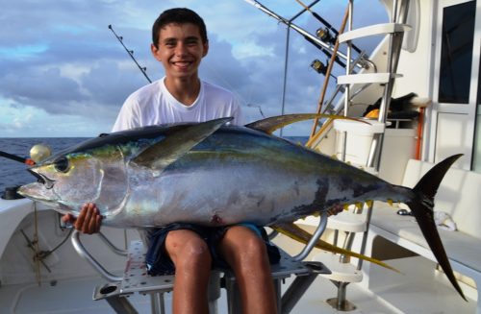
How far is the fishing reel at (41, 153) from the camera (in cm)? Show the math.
Edges: (29, 153), (51, 153)
Real size: about 12.4 cm
Size in the image = 51 - 29 = 22 px
Focal length: about 410 px
Distance = focal length * real size / size in the image = 410 * 12.4 / 22 = 231.1 cm
